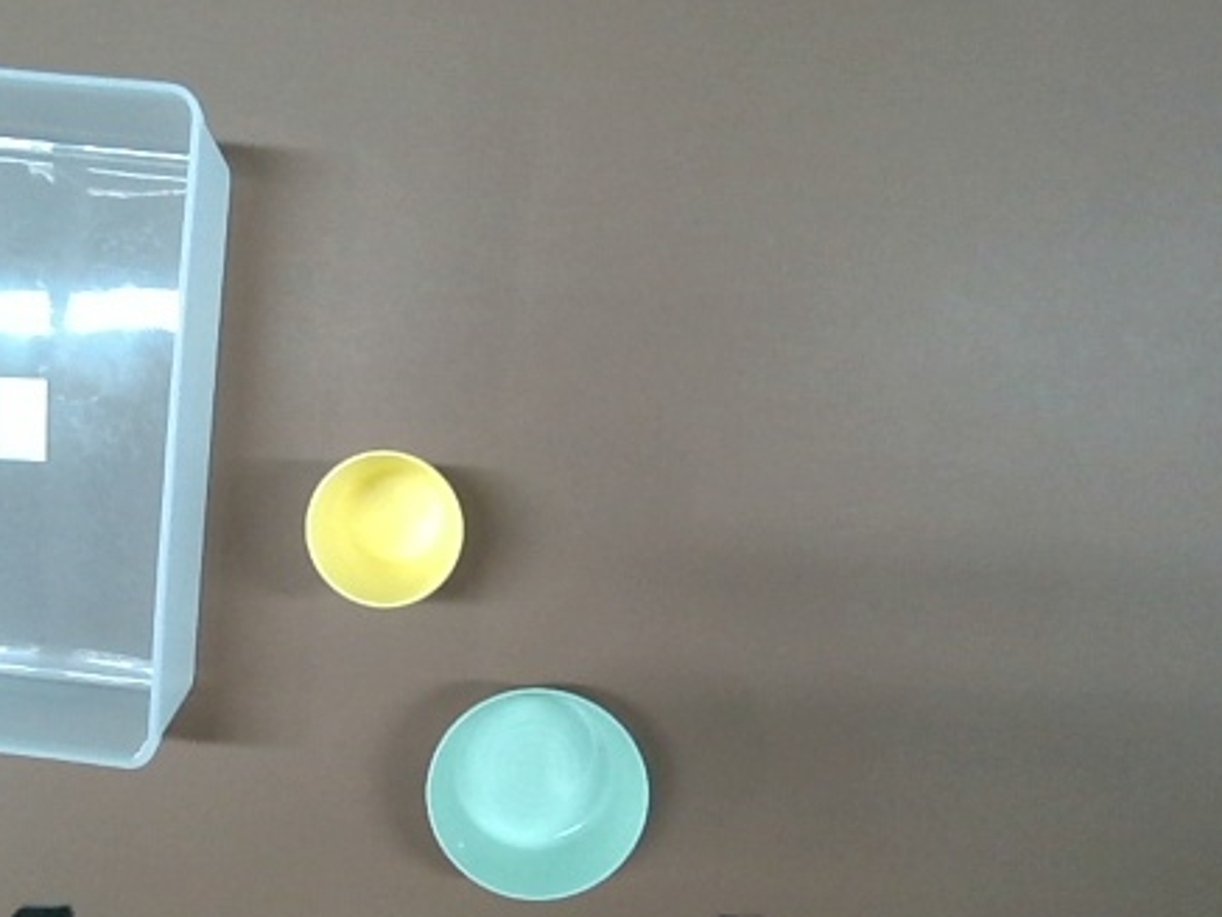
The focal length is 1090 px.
Prompt: Dragging the yellow cup to the left in the image: toward the centre or away from the centre?
Response: away from the centre

Prompt: Looking at this photo's reflection in a mirror, which side of the picture is the yellow cup on, right or left?
Response: right

